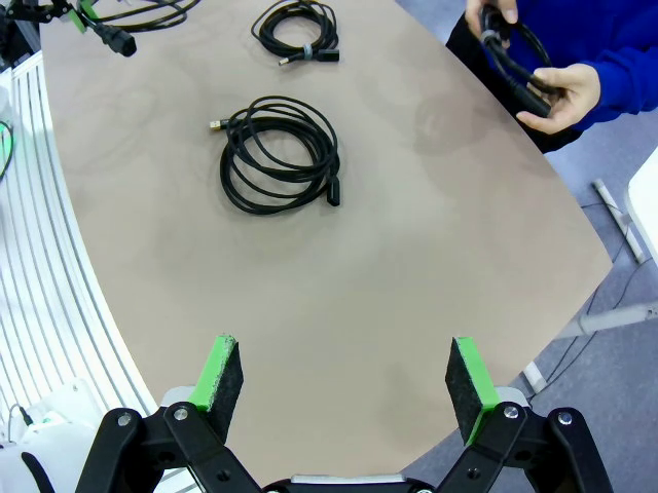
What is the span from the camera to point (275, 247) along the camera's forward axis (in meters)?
0.398

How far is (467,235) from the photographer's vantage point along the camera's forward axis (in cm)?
42.6

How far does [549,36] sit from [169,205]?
1.956 feet

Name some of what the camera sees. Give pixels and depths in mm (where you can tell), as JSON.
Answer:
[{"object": "coiled USB cable", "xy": [280, 154]}, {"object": "small tied coil", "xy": [299, 31], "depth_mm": 501}]

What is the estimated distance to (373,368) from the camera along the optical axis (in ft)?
1.219

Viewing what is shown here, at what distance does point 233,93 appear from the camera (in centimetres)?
45.4

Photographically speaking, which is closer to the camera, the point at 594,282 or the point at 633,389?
the point at 594,282

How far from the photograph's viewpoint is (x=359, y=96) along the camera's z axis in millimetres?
470

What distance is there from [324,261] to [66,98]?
1.564 feet

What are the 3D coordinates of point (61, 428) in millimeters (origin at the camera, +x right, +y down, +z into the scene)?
(-390, 256, 385)

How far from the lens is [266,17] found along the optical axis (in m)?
0.487

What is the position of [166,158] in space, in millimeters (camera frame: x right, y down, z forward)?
(-205, -115, 417)

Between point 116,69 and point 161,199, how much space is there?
0.863ft

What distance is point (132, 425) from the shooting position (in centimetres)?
7.8

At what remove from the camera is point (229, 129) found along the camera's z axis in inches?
16.72

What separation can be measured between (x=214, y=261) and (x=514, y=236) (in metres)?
0.363

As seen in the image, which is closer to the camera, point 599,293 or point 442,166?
point 442,166

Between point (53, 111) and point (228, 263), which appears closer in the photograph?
point (228, 263)
